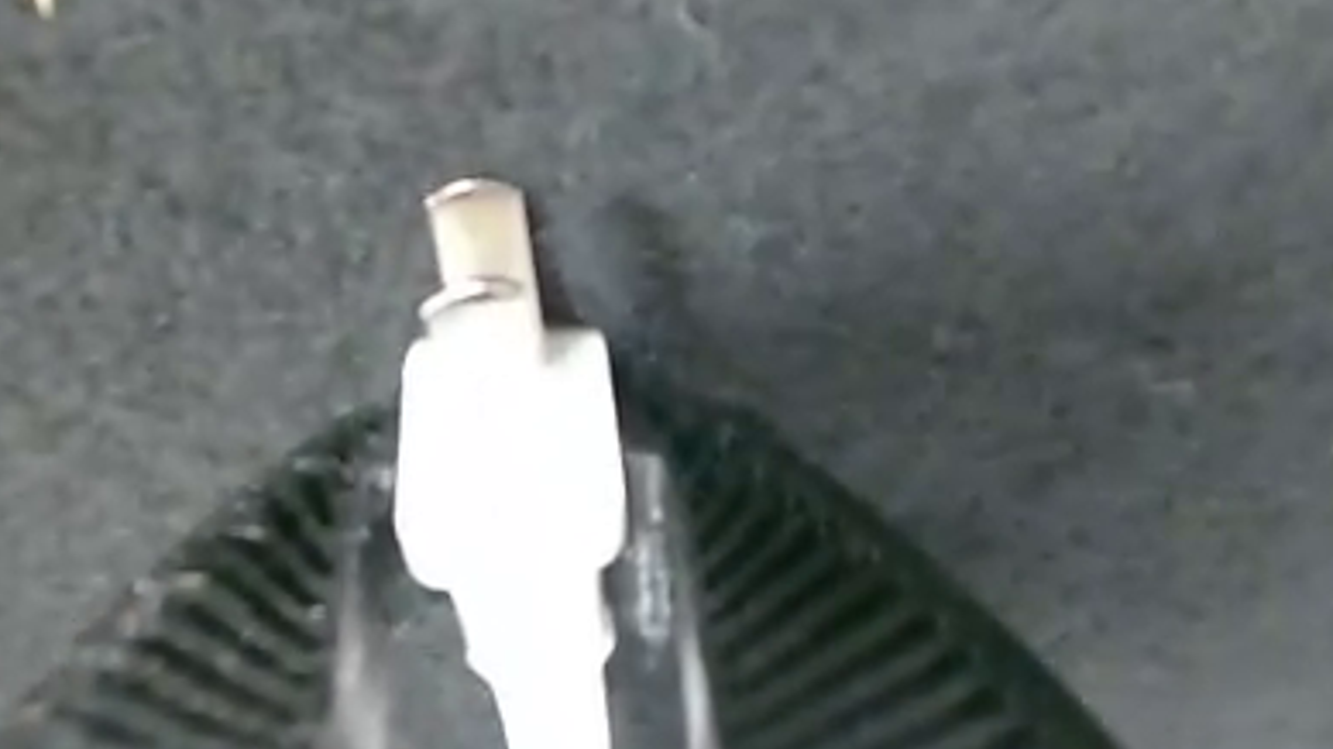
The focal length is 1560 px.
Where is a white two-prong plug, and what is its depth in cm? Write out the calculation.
Position in the image: (499, 503)
Endpoints: (393, 499), (626, 511)
Span in pixels = √((626 − 393)² + (511 − 499)²) = 233 px
Actual span ≈ 1.8 cm
Distance = focal length × actual span / span in pixels = 1560 × 1.8 / 233 = 12.1 cm
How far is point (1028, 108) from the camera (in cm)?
12.7
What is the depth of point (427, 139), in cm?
13.0
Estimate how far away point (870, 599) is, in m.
0.101
